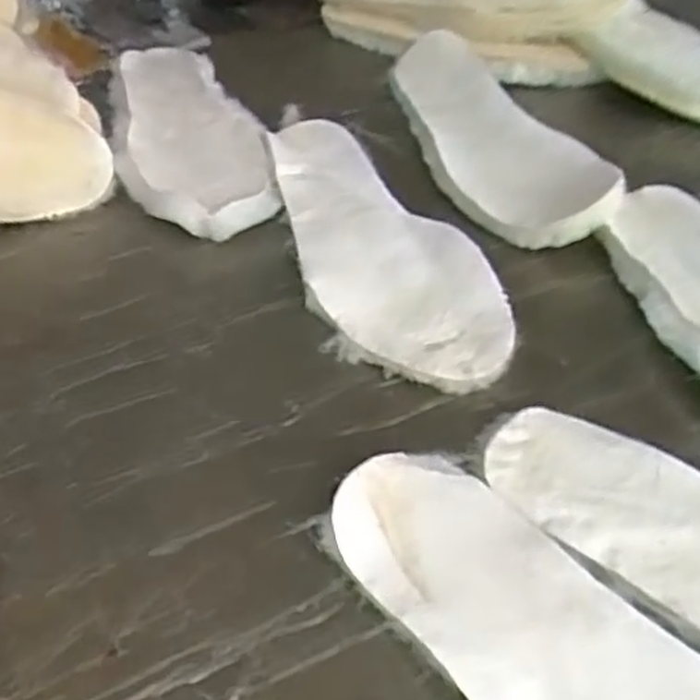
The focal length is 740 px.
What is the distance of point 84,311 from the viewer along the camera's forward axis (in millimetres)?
440

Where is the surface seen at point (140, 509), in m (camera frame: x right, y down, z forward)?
(-0.095, 0.072, 0.334)

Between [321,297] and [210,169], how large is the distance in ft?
0.498

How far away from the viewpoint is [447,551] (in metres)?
0.290

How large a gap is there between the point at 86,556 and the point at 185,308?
0.534ft

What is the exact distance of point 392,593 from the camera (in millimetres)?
283

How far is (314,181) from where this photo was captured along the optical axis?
0.496 m

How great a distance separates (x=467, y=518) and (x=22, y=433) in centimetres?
22.6

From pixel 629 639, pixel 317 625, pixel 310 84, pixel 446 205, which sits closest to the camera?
pixel 629 639

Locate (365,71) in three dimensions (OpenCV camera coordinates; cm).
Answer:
(1.3, -24.6, 65.3)

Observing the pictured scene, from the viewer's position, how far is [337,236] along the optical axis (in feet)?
1.462

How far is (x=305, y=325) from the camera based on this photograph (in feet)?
1.354

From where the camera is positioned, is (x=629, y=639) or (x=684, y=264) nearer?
(x=629, y=639)

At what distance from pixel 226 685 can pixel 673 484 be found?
0.194m

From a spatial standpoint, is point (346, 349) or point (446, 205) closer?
point (346, 349)

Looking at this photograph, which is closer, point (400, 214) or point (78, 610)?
point (78, 610)

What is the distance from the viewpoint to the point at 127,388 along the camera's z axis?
0.390 meters

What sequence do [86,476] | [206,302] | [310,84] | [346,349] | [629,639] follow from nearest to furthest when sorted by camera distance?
[629,639]
[86,476]
[346,349]
[206,302]
[310,84]

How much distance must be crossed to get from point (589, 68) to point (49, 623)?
20.68 inches

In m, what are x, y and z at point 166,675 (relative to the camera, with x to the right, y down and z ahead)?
(-0.069, 0.123, 0.279)

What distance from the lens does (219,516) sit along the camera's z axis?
1.078 feet

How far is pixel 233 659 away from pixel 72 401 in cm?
17.0

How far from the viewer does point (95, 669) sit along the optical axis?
0.930 ft
